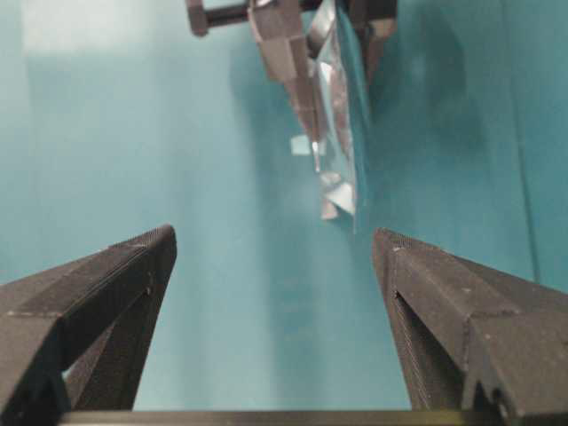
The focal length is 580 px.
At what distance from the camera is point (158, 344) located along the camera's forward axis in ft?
1.333

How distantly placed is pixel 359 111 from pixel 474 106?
168 millimetres

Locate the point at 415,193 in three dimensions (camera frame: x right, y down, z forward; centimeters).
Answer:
(9.6, -2.0, 41.1)

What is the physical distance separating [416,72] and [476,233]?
12.3 cm

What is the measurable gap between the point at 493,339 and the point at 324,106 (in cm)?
25.5

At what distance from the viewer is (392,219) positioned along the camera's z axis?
0.410m

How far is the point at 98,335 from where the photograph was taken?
10.6 centimetres

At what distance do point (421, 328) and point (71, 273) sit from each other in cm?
7.4

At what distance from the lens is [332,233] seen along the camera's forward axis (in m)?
0.409

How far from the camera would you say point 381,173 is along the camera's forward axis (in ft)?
1.347

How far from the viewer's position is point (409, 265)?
118 mm

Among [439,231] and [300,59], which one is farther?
[439,231]

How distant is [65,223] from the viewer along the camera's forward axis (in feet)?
1.337

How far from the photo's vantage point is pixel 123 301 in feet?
0.386

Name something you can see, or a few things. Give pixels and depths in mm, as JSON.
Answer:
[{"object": "bag", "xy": [343, 98], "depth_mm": 280}]

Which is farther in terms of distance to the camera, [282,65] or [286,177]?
[286,177]

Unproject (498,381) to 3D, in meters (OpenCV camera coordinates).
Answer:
(0.030, 0.022, 0.080)
